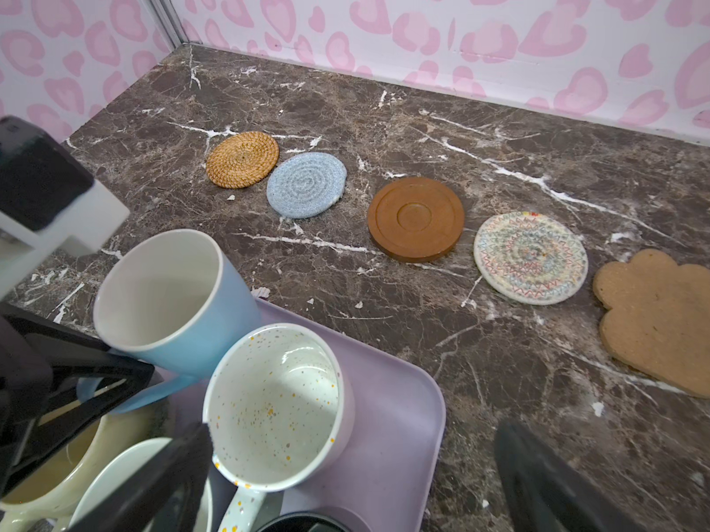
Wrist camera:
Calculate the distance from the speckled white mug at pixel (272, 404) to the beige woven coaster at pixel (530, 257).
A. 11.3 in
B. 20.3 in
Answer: A
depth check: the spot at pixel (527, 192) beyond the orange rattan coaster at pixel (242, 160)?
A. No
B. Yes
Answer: A
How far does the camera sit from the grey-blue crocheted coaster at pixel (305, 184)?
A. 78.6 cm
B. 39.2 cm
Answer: B
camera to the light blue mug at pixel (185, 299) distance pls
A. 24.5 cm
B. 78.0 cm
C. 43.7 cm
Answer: A
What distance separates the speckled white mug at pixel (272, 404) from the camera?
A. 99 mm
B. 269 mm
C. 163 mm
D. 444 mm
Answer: B
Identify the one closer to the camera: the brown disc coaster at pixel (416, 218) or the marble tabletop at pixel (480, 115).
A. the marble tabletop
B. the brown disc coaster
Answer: B
